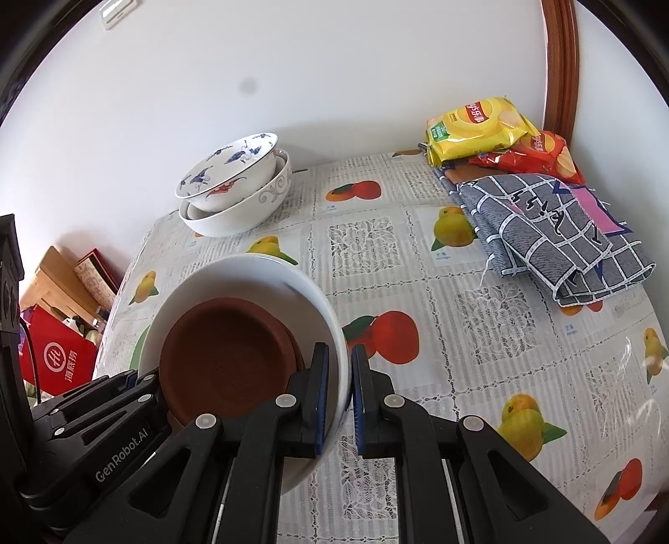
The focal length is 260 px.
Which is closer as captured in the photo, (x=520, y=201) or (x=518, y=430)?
(x=518, y=430)

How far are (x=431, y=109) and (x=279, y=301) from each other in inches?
18.51

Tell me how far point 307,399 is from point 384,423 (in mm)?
26

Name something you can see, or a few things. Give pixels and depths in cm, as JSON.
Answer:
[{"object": "white bowl", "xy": [260, 272], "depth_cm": 13.2}]

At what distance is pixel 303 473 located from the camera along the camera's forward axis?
8.0 centimetres

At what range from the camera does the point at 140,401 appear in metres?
0.078

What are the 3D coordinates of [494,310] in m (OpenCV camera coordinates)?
(0.155, 0.025, 0.223)

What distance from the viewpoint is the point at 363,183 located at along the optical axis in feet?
1.271

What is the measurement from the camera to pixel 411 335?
23.0cm

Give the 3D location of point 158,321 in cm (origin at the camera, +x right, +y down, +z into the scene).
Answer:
(-10.7, 2.1, 12.4)

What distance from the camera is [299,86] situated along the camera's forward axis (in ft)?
1.134

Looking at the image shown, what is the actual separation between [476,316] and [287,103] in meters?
0.443

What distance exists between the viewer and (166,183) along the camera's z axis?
0.446 m

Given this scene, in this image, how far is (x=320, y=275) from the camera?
0.294 m

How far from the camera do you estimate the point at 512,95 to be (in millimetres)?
335

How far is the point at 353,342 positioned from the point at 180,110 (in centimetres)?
50.9

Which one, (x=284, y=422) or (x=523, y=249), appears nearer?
(x=284, y=422)
